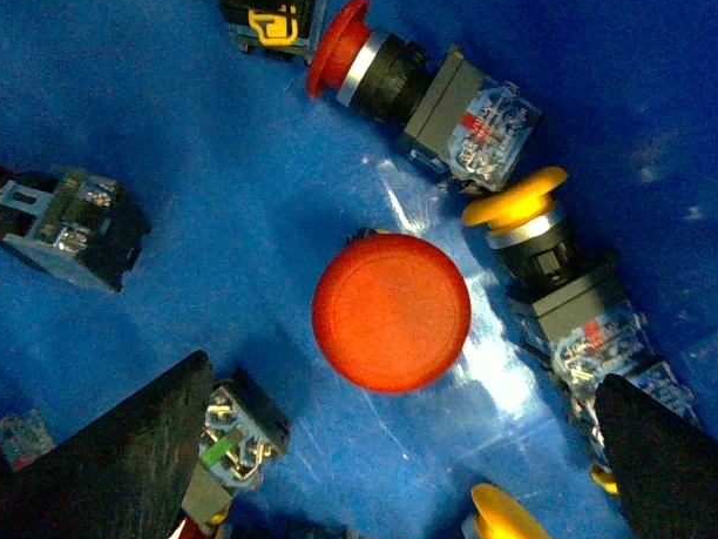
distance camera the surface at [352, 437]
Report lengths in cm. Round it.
Approx. 18 cm.
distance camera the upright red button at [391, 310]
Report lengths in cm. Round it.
Approx. 10 cm.
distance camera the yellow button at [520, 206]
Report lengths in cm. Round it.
Approx. 15 cm.
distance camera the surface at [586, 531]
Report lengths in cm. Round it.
Approx. 18 cm.
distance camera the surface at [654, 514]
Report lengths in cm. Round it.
Approx. 8 cm.
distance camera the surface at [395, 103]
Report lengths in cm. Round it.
Approx. 15 cm.
